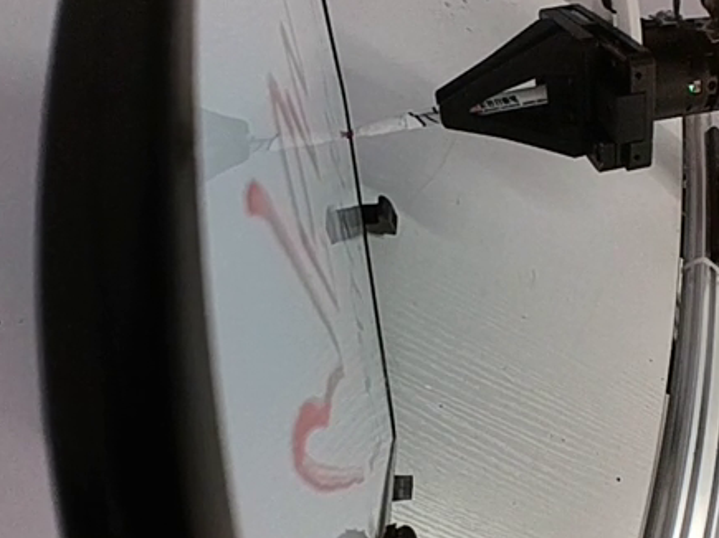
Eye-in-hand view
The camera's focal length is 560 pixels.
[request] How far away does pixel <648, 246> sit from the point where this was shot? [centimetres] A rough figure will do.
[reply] ~45 centimeters
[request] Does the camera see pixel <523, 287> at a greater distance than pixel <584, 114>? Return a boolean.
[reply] true
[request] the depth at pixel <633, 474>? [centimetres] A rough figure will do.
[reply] ~35 centimeters
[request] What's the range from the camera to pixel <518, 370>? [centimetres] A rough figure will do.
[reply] ~35 centimeters
